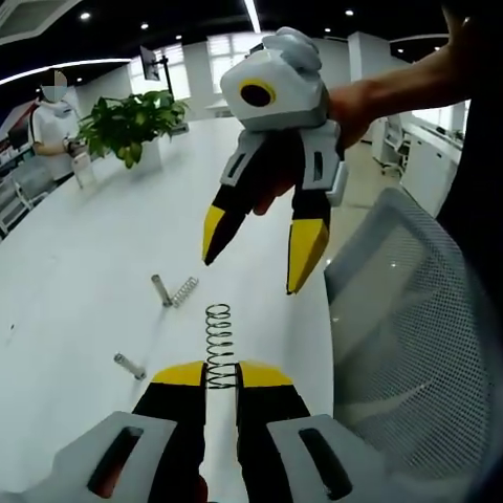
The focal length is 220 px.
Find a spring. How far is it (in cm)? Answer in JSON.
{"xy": [187, 288], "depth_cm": 32.2}
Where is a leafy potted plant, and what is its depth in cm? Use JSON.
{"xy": [119, 126], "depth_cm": 52.8}
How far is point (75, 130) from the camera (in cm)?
102.5
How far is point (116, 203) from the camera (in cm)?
58.2
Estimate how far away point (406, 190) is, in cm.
188.1
